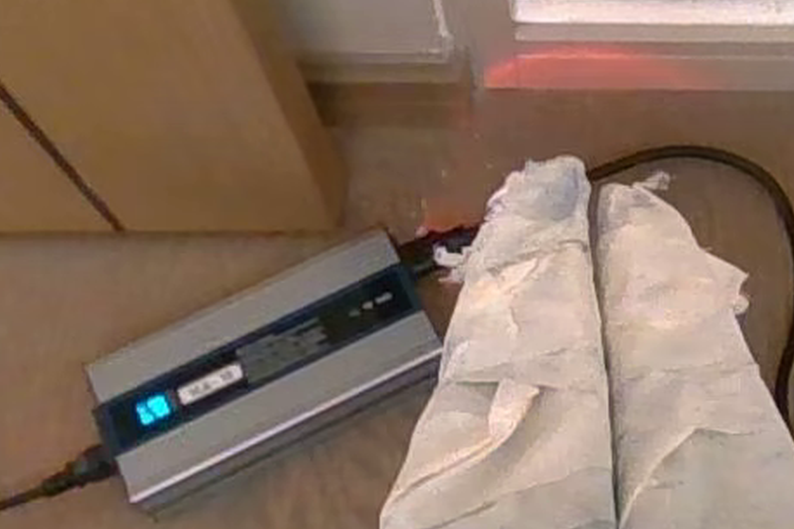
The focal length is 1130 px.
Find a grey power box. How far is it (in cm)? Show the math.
Position in the image: (319, 340)
Edges: (106, 445), (416, 298)
Span in the image = √((416 - 106)² + (445 - 298)²) = 343 px
Actual span ≈ 21.6 cm
Depth = focal length · actual span / span in the image = 1130 · 21.6 / 343 = 71.2 cm
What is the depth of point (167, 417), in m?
0.713
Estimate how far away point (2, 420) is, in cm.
78.2
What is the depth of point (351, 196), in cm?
82.8
